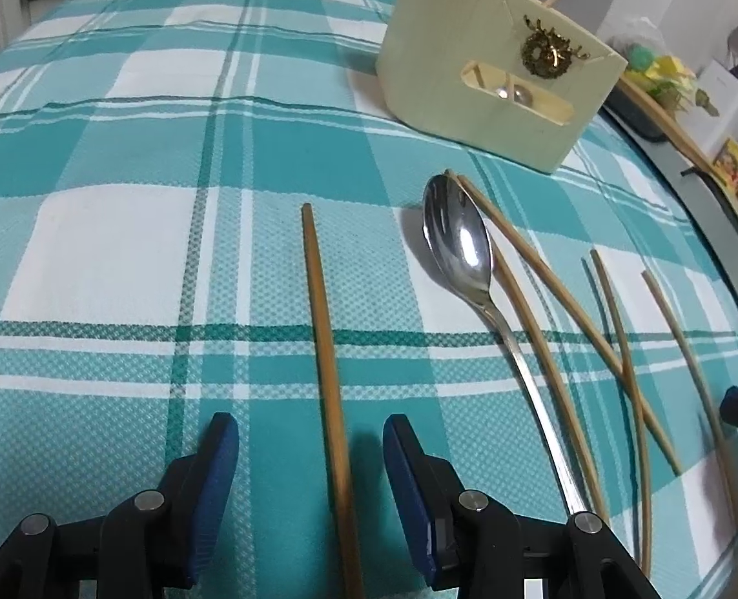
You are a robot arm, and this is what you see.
> Need depth of pixel (x=249, y=590) from the camera. Tell me briefly.
Roughly 0.090 m from the viewpoint.
> How far away does pixel (x=204, y=124) sit from the point where this was shot? Tell me briefly.
0.200 m.
> Work out how much farther pixel (x=510, y=198) lies from the camera than pixel (x=256, y=339) does. Tell me briefly.
Something like 0.112 m.
> Need depth of pixel (x=249, y=338) from the camera. Tell me briefly.
Around 0.138 m.
> Please report the distance between the lens and pixel (x=372, y=160). Tell me briefly.
Somewhere near 0.224 m.
> What distance separates pixel (x=200, y=187) from the camera? Tell me briefly.
Roughly 0.172 m.
> How distant is pixel (x=372, y=160) from pixel (x=510, y=198)? Tell me briefly.
approx 0.097 m
